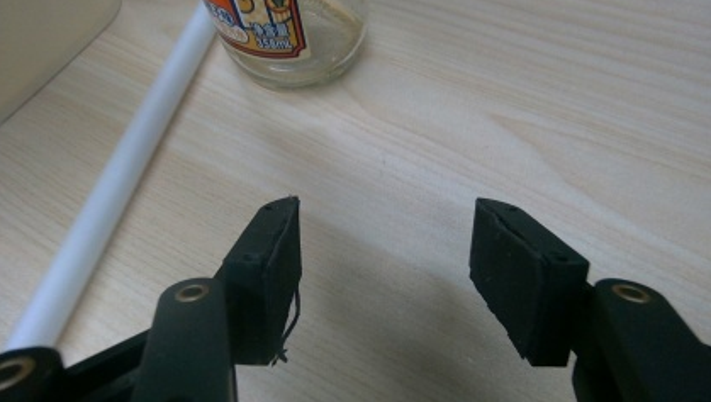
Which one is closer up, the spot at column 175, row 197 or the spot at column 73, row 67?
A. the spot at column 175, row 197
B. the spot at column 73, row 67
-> A. the spot at column 175, row 197
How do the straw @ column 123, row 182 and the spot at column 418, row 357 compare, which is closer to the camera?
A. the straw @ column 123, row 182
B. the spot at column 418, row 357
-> B. the spot at column 418, row 357
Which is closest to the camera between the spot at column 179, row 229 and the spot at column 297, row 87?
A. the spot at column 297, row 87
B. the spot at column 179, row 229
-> B. the spot at column 179, row 229
